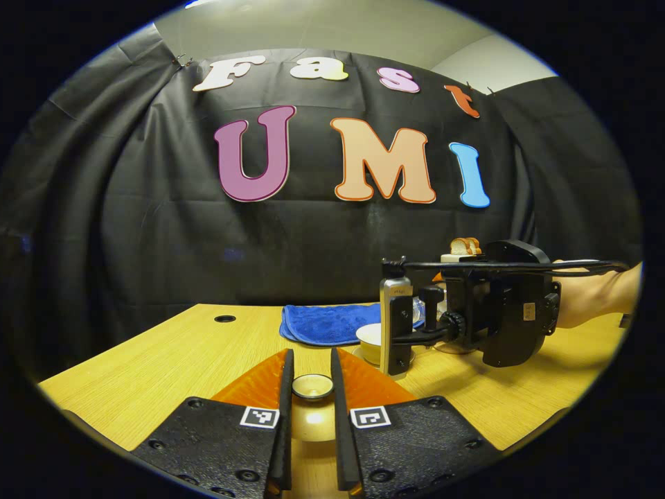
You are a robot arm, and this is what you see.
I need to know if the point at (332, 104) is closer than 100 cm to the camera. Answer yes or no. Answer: Yes
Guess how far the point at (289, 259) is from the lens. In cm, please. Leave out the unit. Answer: 60.0
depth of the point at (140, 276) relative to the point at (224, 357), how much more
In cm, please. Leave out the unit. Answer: 21.2
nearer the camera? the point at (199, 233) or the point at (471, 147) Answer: point at (199, 233)
